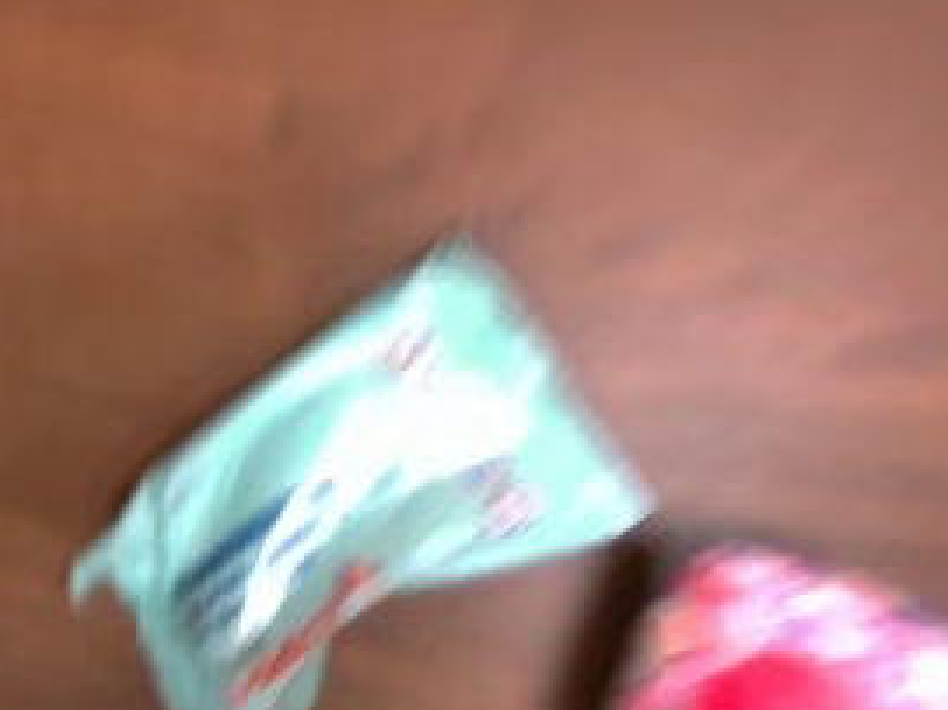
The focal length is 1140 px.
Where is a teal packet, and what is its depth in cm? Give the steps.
Pixel: (407, 466)
Edges: (152, 659), (557, 372)
Size in pixels = √((557 - 152)² + (659 - 372)²) = 496 px
Actual size ≈ 11.8 cm
Distance from the camera = focal length × actual size / size in pixels = 1140 × 11.8 / 496 = 27.1 cm
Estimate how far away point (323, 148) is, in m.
0.29
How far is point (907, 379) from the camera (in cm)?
30.1
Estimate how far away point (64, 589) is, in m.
0.29
